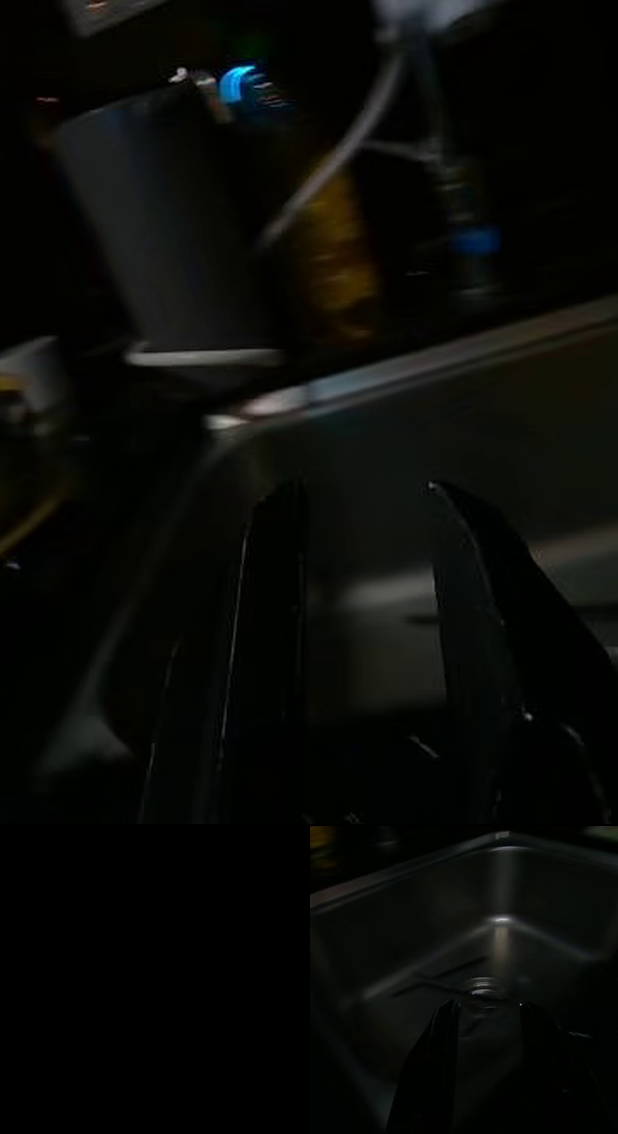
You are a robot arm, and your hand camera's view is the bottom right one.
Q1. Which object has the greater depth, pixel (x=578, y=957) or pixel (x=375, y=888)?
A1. pixel (x=578, y=957)

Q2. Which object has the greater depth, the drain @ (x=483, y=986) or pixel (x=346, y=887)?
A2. the drain @ (x=483, y=986)

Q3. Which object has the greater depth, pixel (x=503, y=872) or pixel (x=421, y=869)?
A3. pixel (x=503, y=872)

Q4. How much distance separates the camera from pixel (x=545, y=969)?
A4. about 54.9 centimetres

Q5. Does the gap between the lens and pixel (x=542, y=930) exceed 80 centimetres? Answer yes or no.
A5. no

